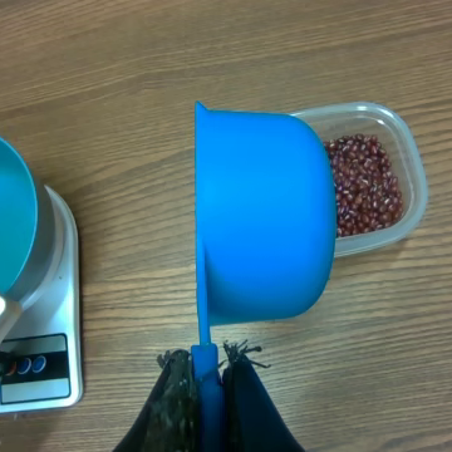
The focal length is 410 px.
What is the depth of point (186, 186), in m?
0.41
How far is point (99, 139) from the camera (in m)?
0.43
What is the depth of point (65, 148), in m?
0.44
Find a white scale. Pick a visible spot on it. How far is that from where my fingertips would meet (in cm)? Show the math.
Where the fingertips would meet: at (220, 373), depth ≈ 9.5 cm
White scale: at (42, 387), depth ≈ 35.6 cm
Forward = object depth - fingertip depth = 35.6 - 9.5 = 26.1 cm
Right of the fingertips ≈ -15.7 cm
Down from the fingertips ≈ 10.9 cm
Total distance = √(forward² + right² + down²) = √(26.1² + (-15.7)² + 10.9²) = 32.3 cm
